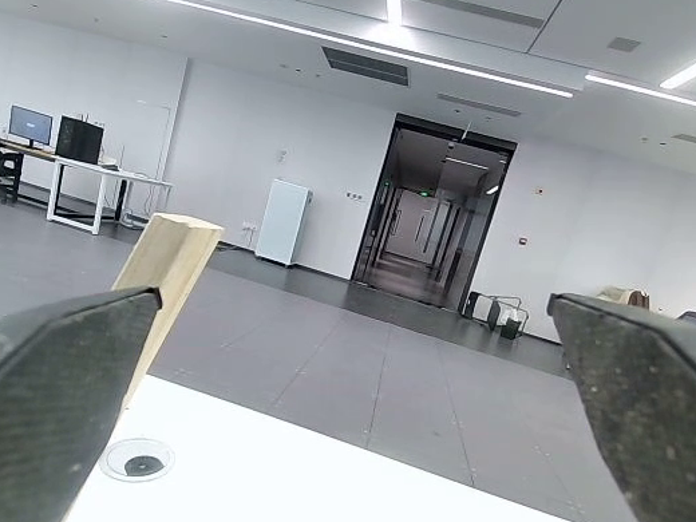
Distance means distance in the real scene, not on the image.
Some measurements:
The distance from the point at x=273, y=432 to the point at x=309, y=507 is 11 centimeters.
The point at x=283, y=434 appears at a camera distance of 44 centimeters.
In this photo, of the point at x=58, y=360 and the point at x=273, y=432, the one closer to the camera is the point at x=58, y=360.
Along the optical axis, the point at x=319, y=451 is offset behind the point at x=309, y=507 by 8 centimeters.
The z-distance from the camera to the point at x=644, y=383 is 6 centimeters.
